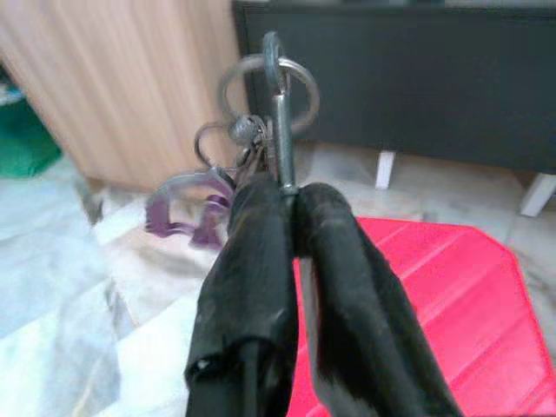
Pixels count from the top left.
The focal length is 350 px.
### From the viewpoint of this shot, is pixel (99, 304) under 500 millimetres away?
nope

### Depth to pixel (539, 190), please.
Close to 90.6 centimetres.

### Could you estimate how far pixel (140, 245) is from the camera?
Depth: 104.1 centimetres.

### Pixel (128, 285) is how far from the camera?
94.8 centimetres, roughly.

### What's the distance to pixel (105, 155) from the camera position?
Looks like 103.0 centimetres.

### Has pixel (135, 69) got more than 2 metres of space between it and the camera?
nope

